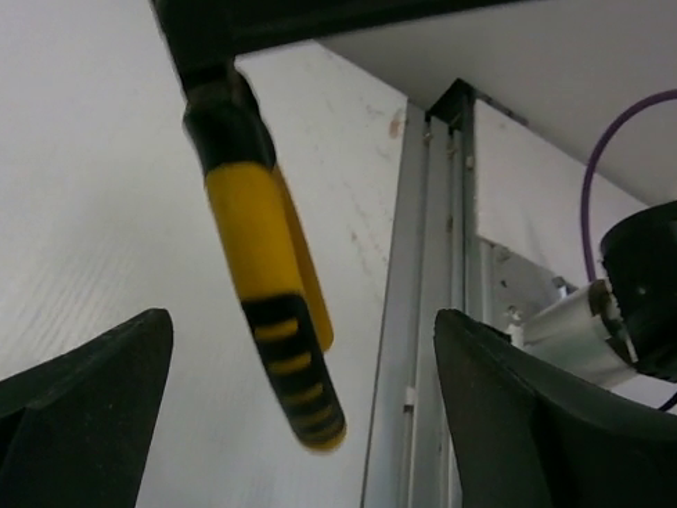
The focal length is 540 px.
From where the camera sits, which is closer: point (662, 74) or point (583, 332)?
point (583, 332)

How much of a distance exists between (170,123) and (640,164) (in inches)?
20.81

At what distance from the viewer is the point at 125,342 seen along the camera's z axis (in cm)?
11.5

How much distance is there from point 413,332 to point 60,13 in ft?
1.058

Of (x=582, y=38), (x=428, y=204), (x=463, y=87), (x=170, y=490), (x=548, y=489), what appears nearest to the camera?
(x=548, y=489)

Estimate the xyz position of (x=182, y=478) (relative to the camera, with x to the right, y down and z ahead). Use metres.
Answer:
(-0.073, 0.104, 0.246)

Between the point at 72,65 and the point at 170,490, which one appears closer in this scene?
the point at 170,490

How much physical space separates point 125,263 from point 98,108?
0.111 meters

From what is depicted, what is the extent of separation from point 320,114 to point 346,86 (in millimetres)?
60

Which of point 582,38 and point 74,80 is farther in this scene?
point 582,38

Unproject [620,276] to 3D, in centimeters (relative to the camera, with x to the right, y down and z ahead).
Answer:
(16.0, 1.3, 31.0)

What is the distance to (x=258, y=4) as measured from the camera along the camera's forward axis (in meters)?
0.091

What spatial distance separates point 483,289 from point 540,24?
28.4cm

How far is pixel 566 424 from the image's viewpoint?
0.072 metres

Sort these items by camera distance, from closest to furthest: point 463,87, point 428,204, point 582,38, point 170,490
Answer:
1. point 170,490
2. point 428,204
3. point 582,38
4. point 463,87

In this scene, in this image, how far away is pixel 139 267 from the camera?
0.290 m

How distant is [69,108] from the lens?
0.321 metres

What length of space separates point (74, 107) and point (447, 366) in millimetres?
290

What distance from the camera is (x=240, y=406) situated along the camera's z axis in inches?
11.00

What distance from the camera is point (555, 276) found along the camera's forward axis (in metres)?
0.475

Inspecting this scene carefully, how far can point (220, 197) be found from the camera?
0.112 m

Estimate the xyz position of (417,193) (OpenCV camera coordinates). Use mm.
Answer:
(66, -51, 461)

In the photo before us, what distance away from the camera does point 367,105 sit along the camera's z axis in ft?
1.588
